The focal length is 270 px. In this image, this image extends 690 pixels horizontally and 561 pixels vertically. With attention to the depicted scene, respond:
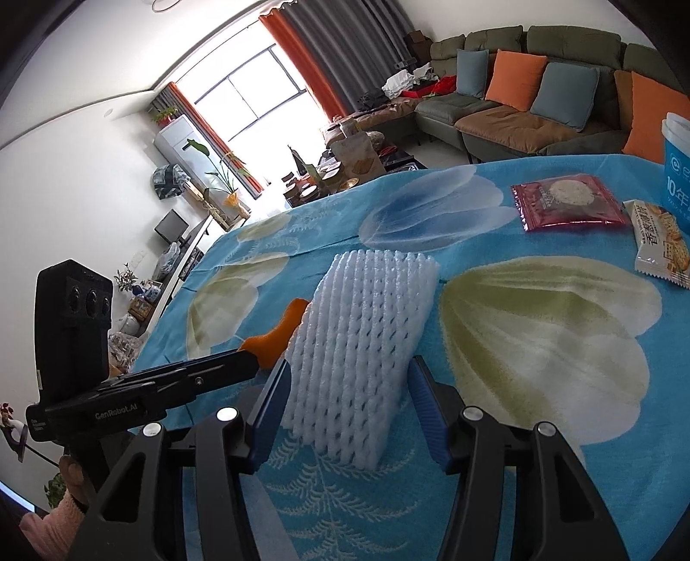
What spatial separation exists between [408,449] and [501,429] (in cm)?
4.9

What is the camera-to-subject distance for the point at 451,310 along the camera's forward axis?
13.1cm

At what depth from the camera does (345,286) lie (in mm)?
142

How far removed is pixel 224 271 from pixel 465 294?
0.29 m

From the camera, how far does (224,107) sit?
2.71 meters

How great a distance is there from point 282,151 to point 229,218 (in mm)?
1316

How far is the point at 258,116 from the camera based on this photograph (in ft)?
9.64

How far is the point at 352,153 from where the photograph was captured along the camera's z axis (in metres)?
0.91

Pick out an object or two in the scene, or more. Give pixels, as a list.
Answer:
- foam net [362, 341]

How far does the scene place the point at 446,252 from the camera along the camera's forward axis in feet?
0.52

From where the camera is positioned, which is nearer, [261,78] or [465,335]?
[465,335]

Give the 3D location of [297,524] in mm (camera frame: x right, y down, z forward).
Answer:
(-25, 112, 95)

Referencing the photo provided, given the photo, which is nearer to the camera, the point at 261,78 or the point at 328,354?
the point at 328,354

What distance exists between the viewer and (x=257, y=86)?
2608mm

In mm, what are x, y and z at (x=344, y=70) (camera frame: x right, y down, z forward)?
(-40, -2799, 2358)

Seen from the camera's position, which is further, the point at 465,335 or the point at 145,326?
the point at 145,326

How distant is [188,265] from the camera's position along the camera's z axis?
2031mm

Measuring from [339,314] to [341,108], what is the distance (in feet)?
11.48
